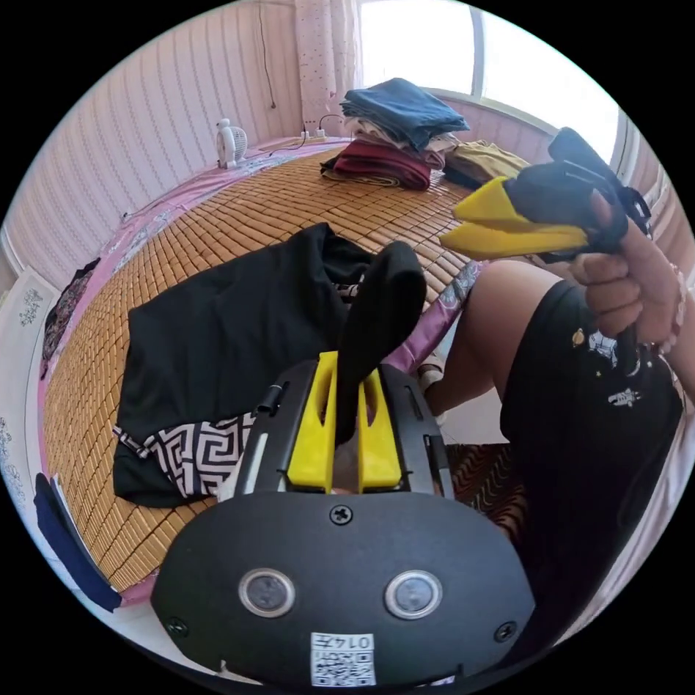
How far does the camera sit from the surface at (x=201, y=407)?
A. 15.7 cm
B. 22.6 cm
B. 22.6 cm
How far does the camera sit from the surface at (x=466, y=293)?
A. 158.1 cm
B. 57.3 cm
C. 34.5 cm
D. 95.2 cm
C. 34.5 cm
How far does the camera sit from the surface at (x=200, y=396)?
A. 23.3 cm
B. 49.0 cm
A. 23.3 cm
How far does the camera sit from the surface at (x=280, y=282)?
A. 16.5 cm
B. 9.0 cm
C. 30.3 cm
C. 30.3 cm
